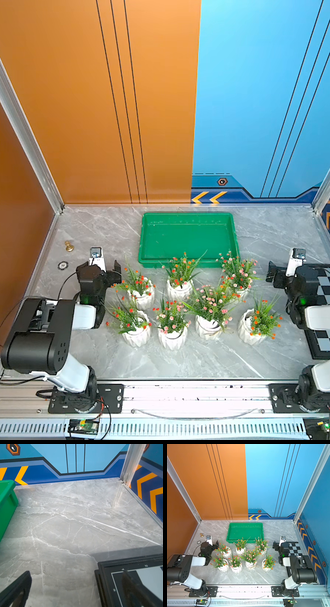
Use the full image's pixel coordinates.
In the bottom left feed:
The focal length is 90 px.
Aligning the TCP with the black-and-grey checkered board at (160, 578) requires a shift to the right.
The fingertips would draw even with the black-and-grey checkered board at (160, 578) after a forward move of 17mm.
